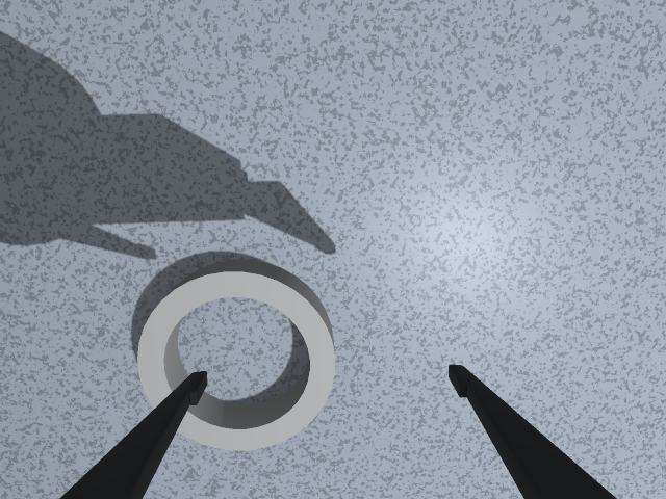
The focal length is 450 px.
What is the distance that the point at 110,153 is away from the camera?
0.758 feet

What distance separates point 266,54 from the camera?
223 mm

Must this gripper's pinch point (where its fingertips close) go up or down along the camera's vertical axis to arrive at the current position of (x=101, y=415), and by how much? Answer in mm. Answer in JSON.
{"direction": "down", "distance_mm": 55}

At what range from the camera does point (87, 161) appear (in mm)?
232

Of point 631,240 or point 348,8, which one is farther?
point 631,240

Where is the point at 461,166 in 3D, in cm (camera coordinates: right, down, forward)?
(6.9, -4.4, 24.0)

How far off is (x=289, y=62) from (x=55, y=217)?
0.483 feet

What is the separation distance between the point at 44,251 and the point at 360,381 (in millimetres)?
190

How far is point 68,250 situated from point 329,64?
0.170m

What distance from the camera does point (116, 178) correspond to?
0.234 metres

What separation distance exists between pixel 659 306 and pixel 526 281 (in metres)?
0.083

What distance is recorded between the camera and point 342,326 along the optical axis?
258 mm

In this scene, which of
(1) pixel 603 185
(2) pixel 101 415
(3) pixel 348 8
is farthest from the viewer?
(2) pixel 101 415

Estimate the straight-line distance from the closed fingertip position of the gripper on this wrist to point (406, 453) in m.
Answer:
0.156

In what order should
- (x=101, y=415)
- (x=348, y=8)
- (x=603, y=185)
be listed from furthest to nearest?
(x=101, y=415)
(x=603, y=185)
(x=348, y=8)

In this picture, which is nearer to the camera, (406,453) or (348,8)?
(348,8)

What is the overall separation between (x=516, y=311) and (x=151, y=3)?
251mm

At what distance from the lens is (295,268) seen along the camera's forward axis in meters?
0.249

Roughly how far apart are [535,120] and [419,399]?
6.74 inches

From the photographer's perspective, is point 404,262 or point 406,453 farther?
point 406,453

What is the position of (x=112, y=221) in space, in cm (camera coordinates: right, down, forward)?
(-11.7, -1.5, 23.9)

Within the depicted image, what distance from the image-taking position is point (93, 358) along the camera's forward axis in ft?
0.843

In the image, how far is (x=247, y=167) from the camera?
0.235 meters

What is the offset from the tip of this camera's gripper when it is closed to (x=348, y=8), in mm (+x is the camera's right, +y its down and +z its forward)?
(9, -161, 63)

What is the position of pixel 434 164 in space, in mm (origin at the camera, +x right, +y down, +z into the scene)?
(54, -45, 239)

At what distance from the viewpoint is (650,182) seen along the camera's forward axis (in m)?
0.245
